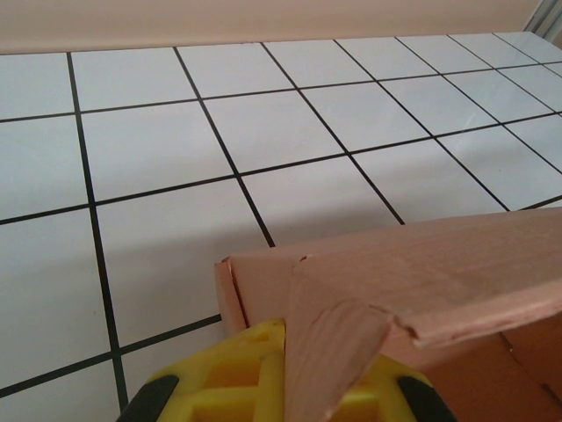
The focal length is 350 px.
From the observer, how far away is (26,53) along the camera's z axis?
318mm

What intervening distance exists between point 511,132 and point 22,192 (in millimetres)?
441

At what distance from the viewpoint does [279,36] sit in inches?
16.55

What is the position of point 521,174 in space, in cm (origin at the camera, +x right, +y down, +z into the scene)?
(22.4, -3.6, 31.8)

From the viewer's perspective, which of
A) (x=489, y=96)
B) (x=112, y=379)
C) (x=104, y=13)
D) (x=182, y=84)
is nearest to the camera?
(x=112, y=379)

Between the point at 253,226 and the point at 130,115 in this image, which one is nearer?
the point at 253,226

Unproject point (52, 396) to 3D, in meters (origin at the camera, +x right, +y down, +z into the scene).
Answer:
(-0.102, 0.082, 0.155)

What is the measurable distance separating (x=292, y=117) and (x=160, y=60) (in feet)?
0.49

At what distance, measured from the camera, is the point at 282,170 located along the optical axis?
0.27 metres

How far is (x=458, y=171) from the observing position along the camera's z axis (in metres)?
0.30

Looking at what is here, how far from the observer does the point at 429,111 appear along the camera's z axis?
364 millimetres

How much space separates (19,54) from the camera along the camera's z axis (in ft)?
1.03

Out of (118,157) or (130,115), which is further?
(130,115)

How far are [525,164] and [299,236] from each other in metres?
0.25

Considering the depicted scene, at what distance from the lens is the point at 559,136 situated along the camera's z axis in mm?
373

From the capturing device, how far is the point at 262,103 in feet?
1.06

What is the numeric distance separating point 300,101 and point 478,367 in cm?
25.8
